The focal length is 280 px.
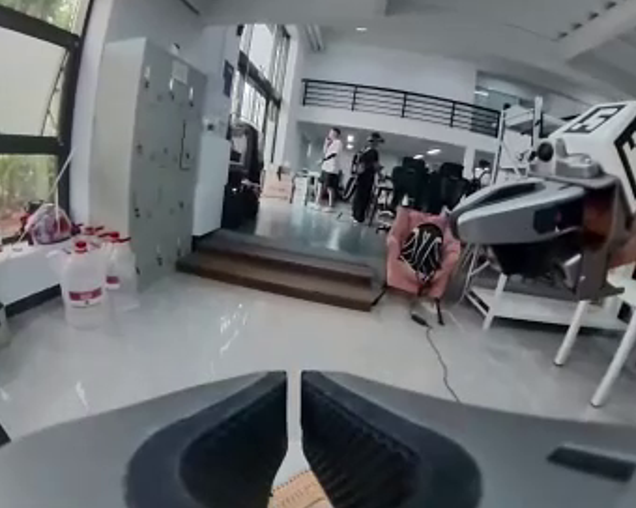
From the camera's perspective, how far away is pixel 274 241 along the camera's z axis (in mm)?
3106

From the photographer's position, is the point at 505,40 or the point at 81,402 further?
the point at 505,40

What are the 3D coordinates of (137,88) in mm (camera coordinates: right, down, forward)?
(-1205, -1110, 1484)

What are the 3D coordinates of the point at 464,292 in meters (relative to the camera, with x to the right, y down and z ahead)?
(1.570, 0.423, 2.879)

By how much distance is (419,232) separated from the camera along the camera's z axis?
232.1 centimetres

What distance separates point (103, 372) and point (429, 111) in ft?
18.863

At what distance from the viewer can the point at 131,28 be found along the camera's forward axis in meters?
1.611

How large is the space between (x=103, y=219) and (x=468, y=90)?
5.944 m

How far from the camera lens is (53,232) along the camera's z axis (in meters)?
1.493

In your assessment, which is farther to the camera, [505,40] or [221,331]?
[505,40]

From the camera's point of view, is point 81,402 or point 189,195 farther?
point 189,195

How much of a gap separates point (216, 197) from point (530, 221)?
3.066 meters

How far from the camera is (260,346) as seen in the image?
1.713 metres

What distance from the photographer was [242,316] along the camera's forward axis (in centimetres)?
200.3

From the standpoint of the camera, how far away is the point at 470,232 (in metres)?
0.215

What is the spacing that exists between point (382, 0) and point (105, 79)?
2.442 metres

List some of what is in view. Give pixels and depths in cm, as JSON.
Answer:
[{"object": "glossy pale floor", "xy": [158, 350], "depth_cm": 144.7}]

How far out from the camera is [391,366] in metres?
1.727
